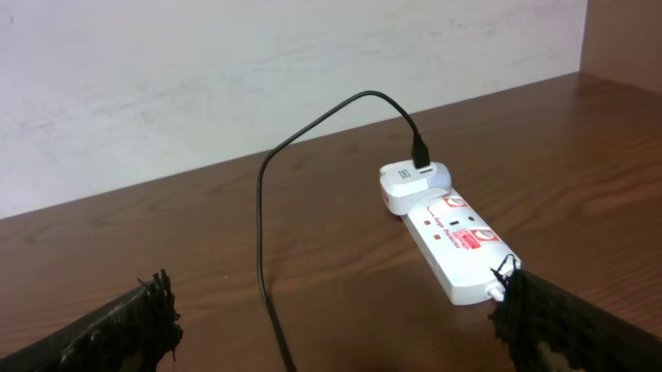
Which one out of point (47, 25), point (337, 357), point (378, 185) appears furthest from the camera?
point (47, 25)

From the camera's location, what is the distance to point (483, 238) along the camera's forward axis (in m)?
0.297

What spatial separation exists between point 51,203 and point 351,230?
0.589 metres

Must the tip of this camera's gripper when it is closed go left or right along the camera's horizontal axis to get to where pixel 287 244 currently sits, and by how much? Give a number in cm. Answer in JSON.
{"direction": "left", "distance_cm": 4.7}

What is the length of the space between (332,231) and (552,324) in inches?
12.53

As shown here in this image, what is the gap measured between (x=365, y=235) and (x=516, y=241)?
0.148 meters

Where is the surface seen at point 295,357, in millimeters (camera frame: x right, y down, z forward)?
(-26, 138, 266)

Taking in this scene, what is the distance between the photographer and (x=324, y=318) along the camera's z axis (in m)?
0.290

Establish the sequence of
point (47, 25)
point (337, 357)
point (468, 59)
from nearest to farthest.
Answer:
point (337, 357) → point (47, 25) → point (468, 59)

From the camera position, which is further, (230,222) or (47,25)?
(47,25)

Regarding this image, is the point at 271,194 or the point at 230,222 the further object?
the point at 271,194

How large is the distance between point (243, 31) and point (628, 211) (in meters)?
0.540

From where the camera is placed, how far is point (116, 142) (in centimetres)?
58.0

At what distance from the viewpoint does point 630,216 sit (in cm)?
31.8

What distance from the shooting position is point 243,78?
1.835 feet

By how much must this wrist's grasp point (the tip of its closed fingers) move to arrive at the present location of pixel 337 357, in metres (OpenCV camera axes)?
(0.008, 0.099, 0.164)

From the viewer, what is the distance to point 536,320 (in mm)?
79

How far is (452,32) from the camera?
0.573 m

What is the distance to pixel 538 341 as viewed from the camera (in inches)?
3.18

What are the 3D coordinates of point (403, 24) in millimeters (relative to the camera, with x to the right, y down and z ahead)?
(126, -266, 554)

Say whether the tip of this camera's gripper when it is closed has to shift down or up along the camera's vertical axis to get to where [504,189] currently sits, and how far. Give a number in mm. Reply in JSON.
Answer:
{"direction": "up", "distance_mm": 29}

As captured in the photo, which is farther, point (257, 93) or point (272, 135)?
point (272, 135)

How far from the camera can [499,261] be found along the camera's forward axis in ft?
0.894

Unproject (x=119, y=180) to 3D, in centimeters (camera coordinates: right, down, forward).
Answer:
(-38.5, -0.8, 61.5)

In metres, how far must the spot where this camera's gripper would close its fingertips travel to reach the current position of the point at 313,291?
0.234

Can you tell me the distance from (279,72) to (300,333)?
1.393 feet

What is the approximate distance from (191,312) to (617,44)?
2.459 ft
